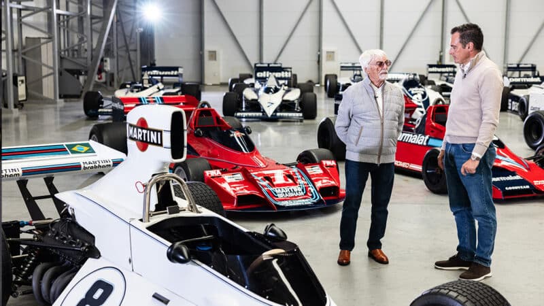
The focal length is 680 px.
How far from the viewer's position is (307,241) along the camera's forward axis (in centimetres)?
619

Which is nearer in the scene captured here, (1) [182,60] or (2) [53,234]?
(2) [53,234]

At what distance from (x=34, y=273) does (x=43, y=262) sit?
0.30m

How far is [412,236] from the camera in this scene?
21.0 ft

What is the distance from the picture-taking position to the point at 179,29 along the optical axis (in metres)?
30.7

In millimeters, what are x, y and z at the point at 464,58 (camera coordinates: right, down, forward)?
(1376, -679, 4848)

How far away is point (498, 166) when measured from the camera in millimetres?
7777

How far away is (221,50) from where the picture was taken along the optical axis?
30391mm

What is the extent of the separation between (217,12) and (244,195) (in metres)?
24.4

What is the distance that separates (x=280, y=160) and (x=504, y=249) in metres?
4.89

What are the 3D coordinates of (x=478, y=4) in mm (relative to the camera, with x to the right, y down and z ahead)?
(8881, -6394, 29125)

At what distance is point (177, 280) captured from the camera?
344 cm

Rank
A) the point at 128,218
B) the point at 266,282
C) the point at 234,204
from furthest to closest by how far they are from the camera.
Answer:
the point at 234,204 → the point at 128,218 → the point at 266,282

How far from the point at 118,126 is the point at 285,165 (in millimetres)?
3091

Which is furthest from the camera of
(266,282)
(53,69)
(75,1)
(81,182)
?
(75,1)

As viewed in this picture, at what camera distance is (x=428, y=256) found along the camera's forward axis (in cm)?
580

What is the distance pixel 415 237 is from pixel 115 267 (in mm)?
3370

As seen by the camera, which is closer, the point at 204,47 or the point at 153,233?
the point at 153,233

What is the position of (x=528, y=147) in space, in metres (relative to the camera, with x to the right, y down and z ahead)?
(4.49, -0.10, 11.86)

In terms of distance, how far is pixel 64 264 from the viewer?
176 inches

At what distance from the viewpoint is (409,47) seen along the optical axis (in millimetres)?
29656

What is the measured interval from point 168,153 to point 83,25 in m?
24.3

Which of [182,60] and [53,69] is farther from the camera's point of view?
[182,60]
